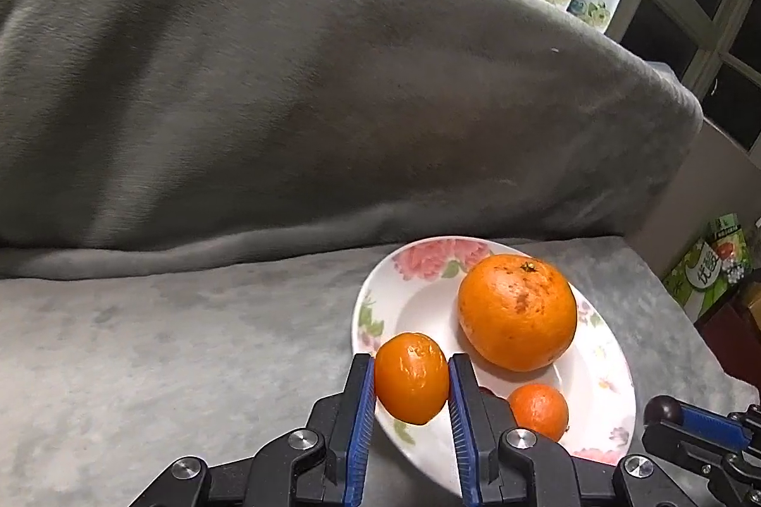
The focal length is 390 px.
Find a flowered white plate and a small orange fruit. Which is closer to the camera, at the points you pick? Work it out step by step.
Flowered white plate: at (412, 288), depth ≈ 22.9 cm
Small orange fruit: at (410, 377), depth ≈ 11.3 cm
Comparison: 11.3 < 22.9
Closer to the camera: small orange fruit
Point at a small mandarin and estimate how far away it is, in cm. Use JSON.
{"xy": [539, 409], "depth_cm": 16.9}
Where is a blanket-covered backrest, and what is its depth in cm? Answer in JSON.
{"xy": [229, 85], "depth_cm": 15.2}
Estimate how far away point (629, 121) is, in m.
0.284
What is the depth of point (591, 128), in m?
0.274
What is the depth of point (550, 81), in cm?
22.8
